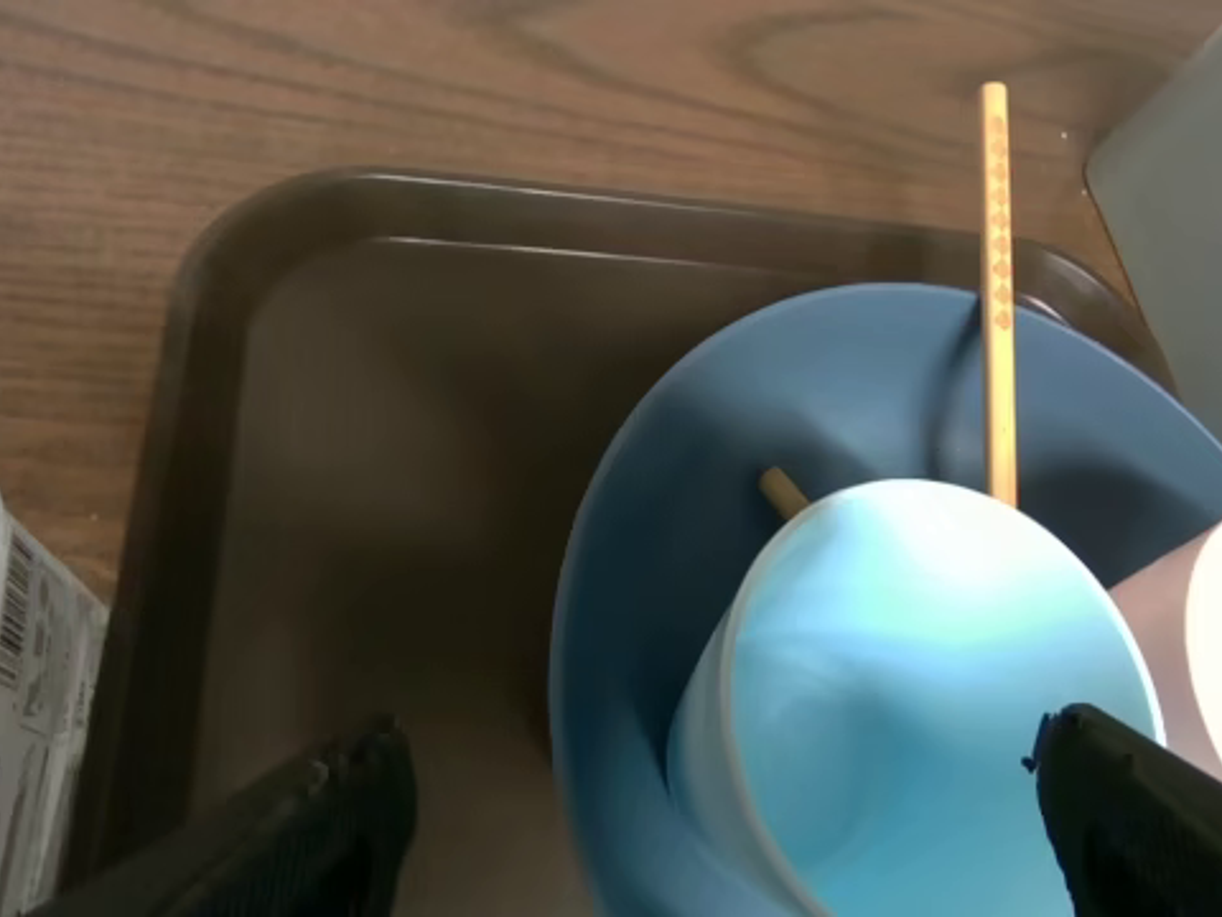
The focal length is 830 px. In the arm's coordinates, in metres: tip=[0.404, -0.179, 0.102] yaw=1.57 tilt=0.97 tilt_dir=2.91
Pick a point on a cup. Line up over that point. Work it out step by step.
Cup: at (920, 689)
Going straight down, the gripper lands at: (600, 802)
Error right in the picture ≈ 0.073 m
Error up in the picture ≈ 0.027 m
Picture right, in the arm's axes = (cos(yaw), sin(yaw)) = (cos(1.57), sin(1.57)) = (0.001, 1.000)
Picture up, in the arm's axes = (-sin(yaw), cos(yaw)) = (-1.000, 0.001)
Move = error right * picture right + error up * picture up = 0.073 * (0.001, 1.000) + 0.027 * (-1.000, 0.001) = (-0.027, 0.073) m
Target = tip + move = (0.404, -0.179) + (-0.027, 0.073) = (0.377, -0.106) m
Distance to move = sqrt((-0.027)^2 + 0.073^2) = 0.078 m
Lined up before the move (within 0.02 m)? 0.078 >= 0.02, so no
